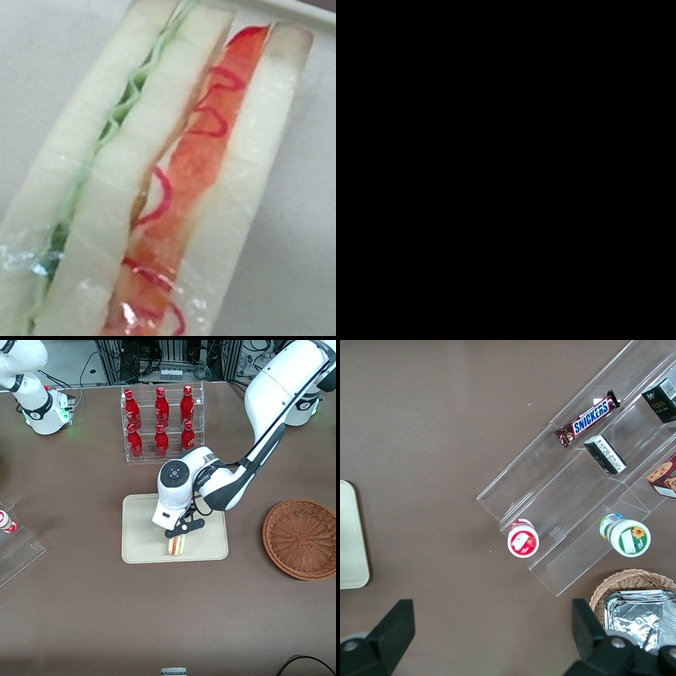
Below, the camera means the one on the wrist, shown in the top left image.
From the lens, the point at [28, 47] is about 0.212m away.
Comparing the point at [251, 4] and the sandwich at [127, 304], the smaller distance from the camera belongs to the sandwich at [127, 304].
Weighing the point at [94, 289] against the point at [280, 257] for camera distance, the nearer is the point at [94, 289].
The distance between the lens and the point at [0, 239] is 0.126m.
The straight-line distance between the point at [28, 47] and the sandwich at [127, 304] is 0.119m.
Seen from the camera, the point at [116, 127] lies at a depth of 0.138m.
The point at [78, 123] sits 0.140m from the camera.
